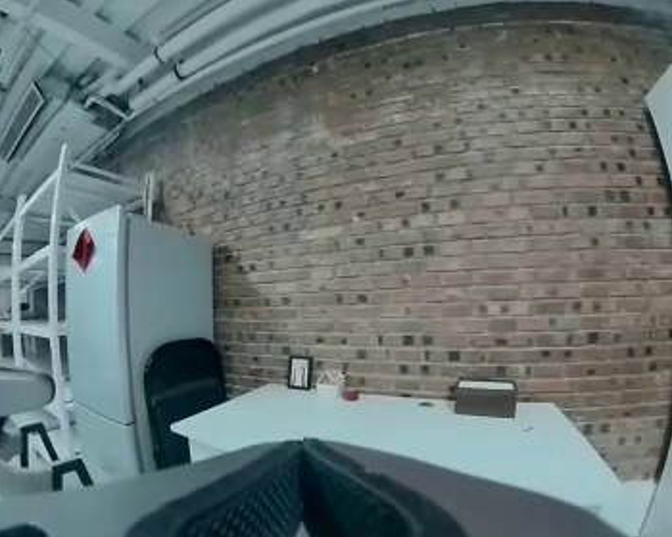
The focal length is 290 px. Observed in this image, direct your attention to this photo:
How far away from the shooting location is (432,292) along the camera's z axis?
43.02 inches

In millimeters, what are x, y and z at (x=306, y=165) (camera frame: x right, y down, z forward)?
(-133, -483, 1326)

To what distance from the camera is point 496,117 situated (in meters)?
1.064

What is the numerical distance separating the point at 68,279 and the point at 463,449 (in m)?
1.644

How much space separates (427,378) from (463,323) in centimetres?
25.6

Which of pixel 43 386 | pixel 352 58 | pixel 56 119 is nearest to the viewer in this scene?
pixel 43 386

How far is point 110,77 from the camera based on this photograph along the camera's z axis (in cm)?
142.4

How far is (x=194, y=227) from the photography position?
1.533 metres

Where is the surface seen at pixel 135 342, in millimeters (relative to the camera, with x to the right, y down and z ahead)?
(-750, 266, 907)

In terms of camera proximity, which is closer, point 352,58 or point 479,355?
point 479,355

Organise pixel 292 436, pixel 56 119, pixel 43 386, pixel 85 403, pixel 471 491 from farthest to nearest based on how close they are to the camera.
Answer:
1. pixel 56 119
2. pixel 85 403
3. pixel 292 436
4. pixel 43 386
5. pixel 471 491

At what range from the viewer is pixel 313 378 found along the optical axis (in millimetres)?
1210

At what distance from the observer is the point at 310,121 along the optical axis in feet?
4.403

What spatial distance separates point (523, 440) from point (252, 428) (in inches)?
31.30

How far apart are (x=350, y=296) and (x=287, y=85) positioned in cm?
115.8

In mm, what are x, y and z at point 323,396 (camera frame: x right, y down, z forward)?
(-43, 506, 1076)

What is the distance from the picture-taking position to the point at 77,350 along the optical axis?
93.1 centimetres

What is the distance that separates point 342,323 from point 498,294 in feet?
2.030

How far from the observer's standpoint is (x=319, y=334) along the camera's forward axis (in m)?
1.228

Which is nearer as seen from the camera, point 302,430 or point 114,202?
point 302,430

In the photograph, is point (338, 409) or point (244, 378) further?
point (244, 378)

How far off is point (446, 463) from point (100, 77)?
2.691 meters

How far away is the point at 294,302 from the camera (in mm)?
1281
